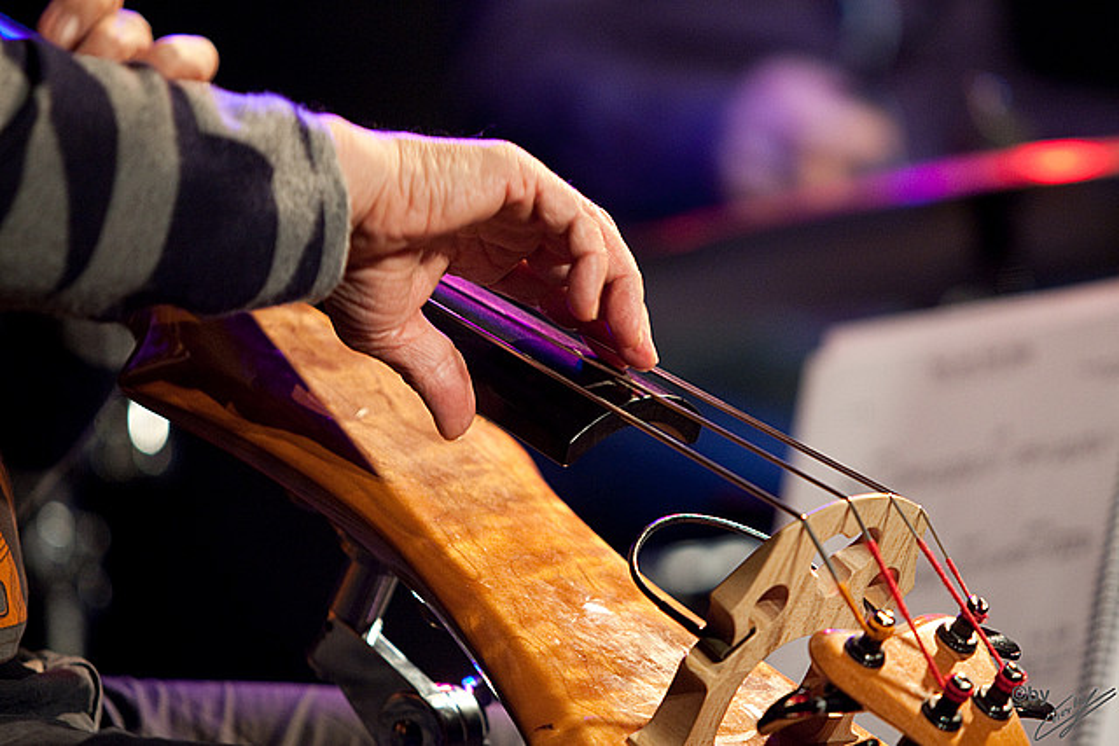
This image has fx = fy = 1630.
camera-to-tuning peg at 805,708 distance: 92.9 cm
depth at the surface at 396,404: 132.0 cm
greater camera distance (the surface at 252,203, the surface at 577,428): The surface at 577,428
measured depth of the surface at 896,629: 95.6 cm
